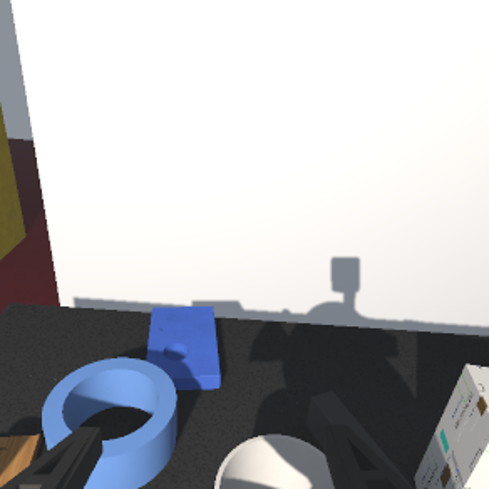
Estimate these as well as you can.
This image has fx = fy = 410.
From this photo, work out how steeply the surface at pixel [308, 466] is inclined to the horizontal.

81°

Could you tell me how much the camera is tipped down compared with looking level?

26°

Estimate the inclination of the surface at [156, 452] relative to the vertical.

0°

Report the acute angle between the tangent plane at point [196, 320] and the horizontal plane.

0°

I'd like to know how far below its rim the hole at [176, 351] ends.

1.0 cm

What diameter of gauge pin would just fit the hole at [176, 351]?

2.8 cm

